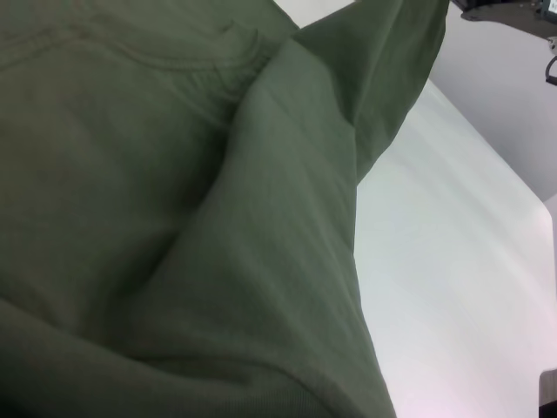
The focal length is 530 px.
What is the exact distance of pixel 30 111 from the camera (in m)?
0.214

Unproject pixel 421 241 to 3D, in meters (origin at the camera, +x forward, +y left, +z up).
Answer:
(0.392, -0.110, -0.021)

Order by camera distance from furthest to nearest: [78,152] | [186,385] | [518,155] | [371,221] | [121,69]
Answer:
[518,155]
[371,221]
[121,69]
[78,152]
[186,385]

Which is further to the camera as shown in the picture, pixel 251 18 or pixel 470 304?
pixel 251 18

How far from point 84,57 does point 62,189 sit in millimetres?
100

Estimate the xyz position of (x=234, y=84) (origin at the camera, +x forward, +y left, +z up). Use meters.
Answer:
(0.347, 0.025, 0.084)

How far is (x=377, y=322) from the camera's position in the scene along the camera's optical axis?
0.938ft

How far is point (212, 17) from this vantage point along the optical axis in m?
0.394

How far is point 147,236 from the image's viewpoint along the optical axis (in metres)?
0.201

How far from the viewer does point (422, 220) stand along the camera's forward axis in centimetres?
41.9

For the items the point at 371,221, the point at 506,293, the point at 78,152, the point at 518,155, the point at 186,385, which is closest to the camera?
the point at 186,385

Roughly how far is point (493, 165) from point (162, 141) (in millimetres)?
551

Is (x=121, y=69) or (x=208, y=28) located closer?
(x=121, y=69)

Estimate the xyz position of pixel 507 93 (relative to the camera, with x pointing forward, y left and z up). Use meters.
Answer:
(0.782, -0.343, 0.174)

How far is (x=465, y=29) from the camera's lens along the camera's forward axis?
778 millimetres

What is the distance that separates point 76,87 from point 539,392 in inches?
13.44

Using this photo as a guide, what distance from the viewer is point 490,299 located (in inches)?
15.94

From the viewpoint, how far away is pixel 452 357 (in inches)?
12.35

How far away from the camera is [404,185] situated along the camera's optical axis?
17.40 inches

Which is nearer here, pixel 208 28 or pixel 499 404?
pixel 499 404

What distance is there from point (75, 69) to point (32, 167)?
8.1cm

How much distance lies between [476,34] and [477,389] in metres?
0.615

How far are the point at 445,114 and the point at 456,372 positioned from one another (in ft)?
1.516
